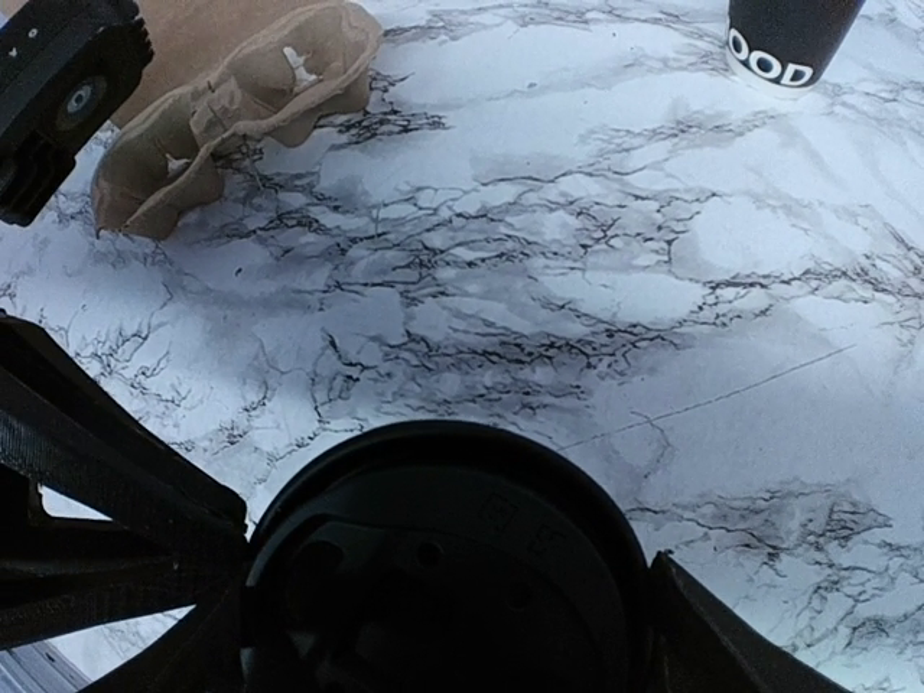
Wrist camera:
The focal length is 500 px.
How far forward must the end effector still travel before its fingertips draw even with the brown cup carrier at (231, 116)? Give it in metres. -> 0.222 metres
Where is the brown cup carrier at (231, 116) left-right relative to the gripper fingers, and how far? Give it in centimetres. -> 12.7 centimetres left
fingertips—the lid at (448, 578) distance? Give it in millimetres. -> 18 millimetres
